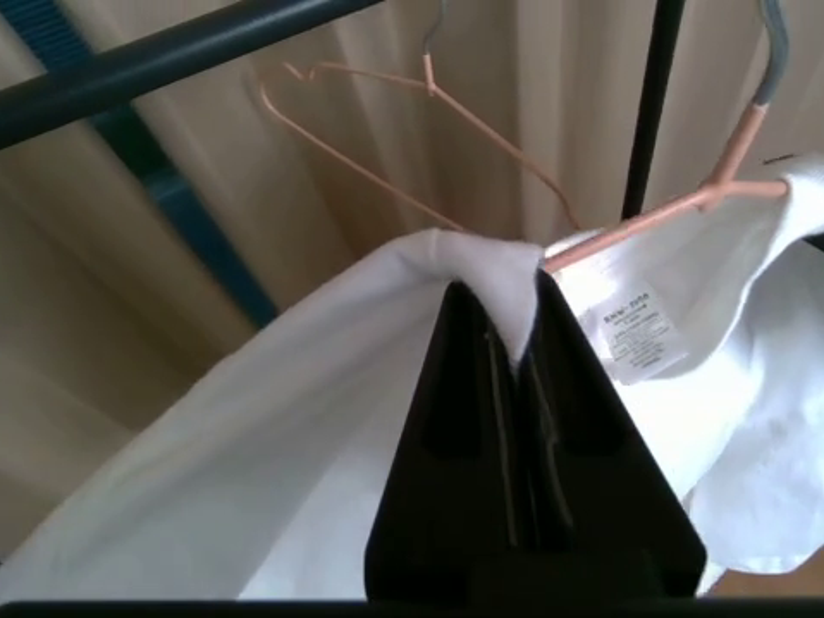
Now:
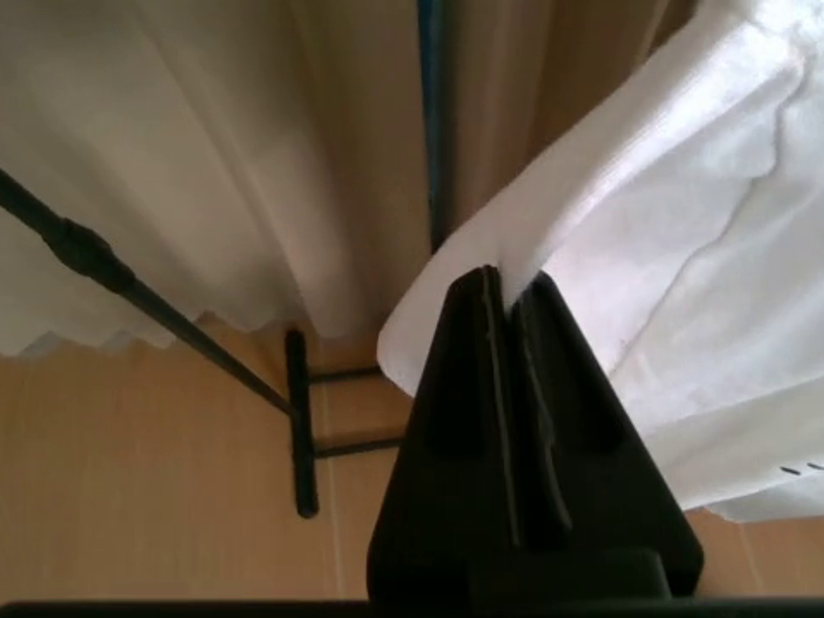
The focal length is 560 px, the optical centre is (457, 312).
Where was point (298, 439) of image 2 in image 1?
out of view
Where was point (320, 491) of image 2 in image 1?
out of view
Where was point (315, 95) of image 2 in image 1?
[174, 351]
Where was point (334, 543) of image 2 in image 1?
out of view
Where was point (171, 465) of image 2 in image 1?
out of view
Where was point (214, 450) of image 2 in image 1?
out of view
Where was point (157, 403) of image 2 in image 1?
out of view
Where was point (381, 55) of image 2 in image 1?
[208, 310]
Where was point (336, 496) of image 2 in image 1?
out of view
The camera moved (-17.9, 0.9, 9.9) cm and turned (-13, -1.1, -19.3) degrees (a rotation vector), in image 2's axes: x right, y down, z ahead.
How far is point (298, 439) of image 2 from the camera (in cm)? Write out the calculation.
Match in image 1: out of view, so can't triangulate
Depth ≈ 121.2 cm
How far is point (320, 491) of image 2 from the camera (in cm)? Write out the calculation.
Match in image 1: out of view, so can't triangulate
Depth ≈ 119.8 cm
